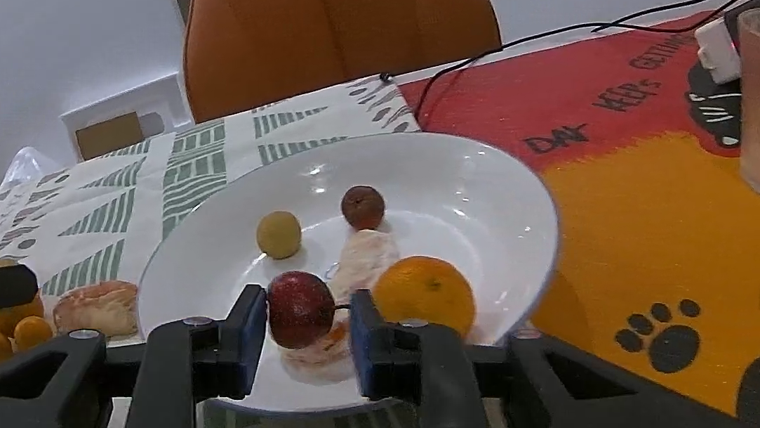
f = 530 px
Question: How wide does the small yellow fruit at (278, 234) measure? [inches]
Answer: 1.0 in

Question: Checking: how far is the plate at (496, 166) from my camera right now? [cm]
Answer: 26.5 cm

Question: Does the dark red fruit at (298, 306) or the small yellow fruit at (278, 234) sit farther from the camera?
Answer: the small yellow fruit

